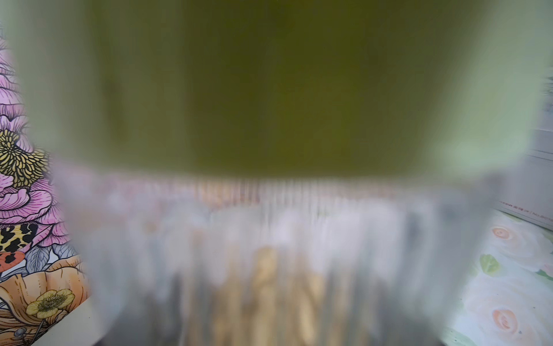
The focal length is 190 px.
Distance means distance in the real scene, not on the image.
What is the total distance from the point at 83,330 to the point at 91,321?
0.049ft

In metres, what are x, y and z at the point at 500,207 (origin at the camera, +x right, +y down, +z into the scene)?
(0.453, 0.074, 0.382)

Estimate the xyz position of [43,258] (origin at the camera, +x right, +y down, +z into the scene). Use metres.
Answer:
(-0.431, 0.163, 0.368)

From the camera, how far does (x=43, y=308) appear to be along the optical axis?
380 mm

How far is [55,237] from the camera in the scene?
376mm

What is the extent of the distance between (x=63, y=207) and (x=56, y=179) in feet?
0.197

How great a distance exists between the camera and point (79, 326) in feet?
1.234

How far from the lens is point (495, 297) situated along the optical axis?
282 millimetres

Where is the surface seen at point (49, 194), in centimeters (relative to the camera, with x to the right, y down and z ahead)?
(-41.1, 4.7, 36.0)

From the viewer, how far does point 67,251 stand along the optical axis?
0.392 m

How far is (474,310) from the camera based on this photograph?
276 millimetres

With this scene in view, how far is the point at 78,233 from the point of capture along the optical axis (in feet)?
1.312

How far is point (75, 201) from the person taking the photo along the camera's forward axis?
37.8cm

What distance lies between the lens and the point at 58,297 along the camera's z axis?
1.294 feet
